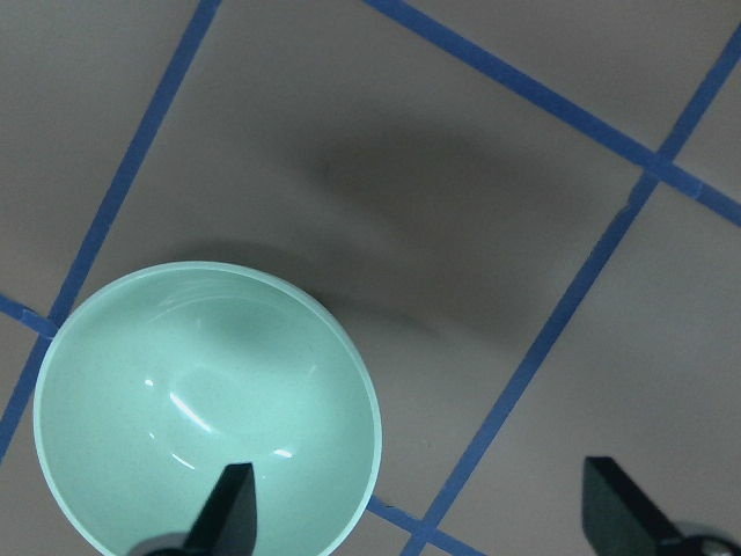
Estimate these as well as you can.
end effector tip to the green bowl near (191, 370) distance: 6.3 inches
